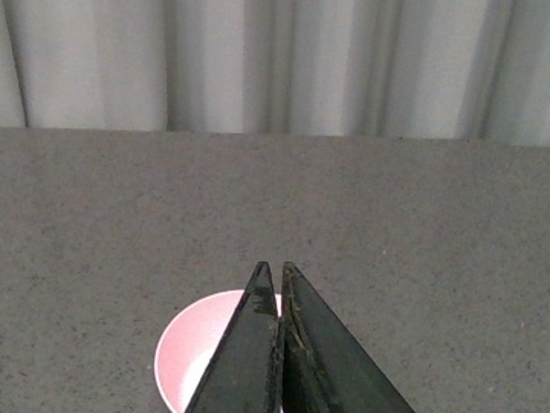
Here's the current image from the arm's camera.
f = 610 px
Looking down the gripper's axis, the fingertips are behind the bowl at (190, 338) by 8.8 inches.
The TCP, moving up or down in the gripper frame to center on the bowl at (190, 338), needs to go 10.4 inches down.
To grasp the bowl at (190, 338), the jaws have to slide left.
